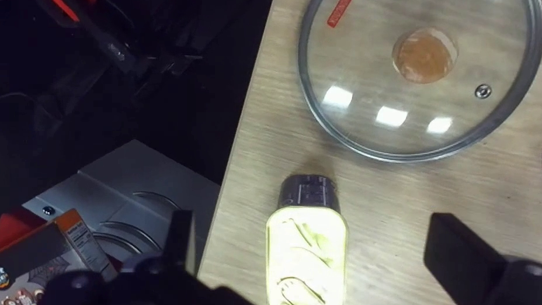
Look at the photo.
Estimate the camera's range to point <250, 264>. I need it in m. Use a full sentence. Looking through the camera, point <250, 264> is about 0.410 metres away.
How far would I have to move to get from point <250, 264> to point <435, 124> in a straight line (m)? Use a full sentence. The vector from point <250, 264> to point <435, 124> has a length of 0.207 metres.
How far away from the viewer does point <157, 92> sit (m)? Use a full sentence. The z-distance from the camera to point <157, 92> is 1.175 metres.
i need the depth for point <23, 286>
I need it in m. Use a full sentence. In this image, the depth of point <23, 286> is roughly 0.619 metres.
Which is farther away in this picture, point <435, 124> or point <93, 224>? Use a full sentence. Of point <435, 124> and point <93, 224>, the more distant from the viewpoint is point <93, 224>.
